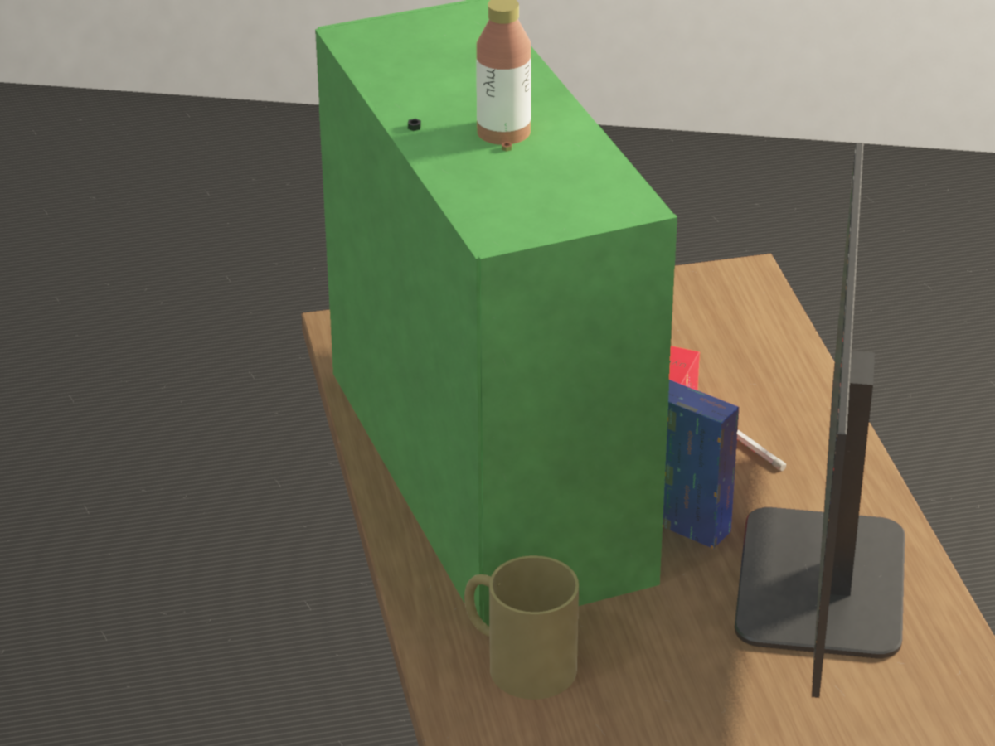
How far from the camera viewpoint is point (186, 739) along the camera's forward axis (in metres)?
3.619

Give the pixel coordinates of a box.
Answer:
(700,465)

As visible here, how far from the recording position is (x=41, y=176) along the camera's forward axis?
4.944m

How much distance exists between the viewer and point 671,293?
2.323 meters

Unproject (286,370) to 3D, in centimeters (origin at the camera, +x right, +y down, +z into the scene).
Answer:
(-38.2, -0.5, 439.0)

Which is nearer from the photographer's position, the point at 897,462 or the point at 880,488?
the point at 880,488

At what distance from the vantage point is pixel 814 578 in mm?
2530

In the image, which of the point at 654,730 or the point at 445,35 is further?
the point at 445,35

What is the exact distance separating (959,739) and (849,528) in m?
0.243

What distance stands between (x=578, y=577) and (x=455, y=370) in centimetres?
27.7

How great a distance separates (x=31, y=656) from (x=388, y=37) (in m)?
1.566

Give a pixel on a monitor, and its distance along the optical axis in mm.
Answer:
(797, 533), 2590 mm

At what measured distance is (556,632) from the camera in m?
2.354

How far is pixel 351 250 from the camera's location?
263.9 centimetres

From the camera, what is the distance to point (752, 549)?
8.424 feet

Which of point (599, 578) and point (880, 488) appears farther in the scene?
point (880, 488)

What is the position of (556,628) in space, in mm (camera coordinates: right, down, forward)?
(58, 248, 2350)

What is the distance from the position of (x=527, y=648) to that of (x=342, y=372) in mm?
561

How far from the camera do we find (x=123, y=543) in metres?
3.993
